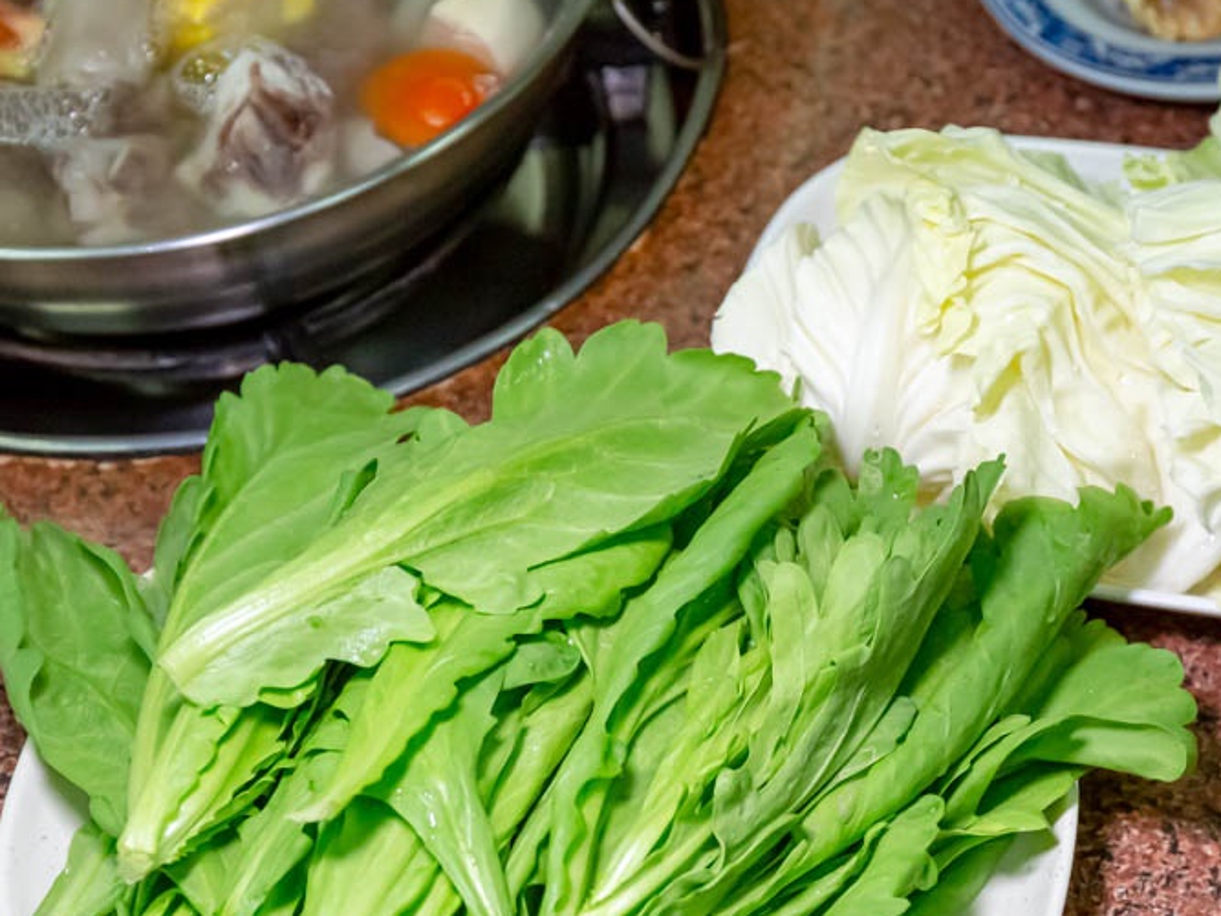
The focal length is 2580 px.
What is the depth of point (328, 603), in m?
0.531
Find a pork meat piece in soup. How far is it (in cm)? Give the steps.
Pixel: (264, 134)
Edge pixels: (229, 215), (295, 54)
Size in pixels = √((295 - 229)² + (215 - 54)²) = 174 px
Actual size ≈ 4.6 cm
Depth = focal length · actual size / size in pixels = 2580 · 4.6 / 174 = 68.2 cm
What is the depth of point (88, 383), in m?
0.701
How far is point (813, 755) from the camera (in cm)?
52.6
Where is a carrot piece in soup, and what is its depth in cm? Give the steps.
Pixel: (427, 94)
Edge pixels: (367, 112), (493, 70)
Size in pixels = √((493 - 367)² + (112 - 70)²) = 133 px
Actual size ≈ 3.6 cm
Depth = focal length · actual size / size in pixels = 2580 · 3.6 / 133 = 69.8 cm
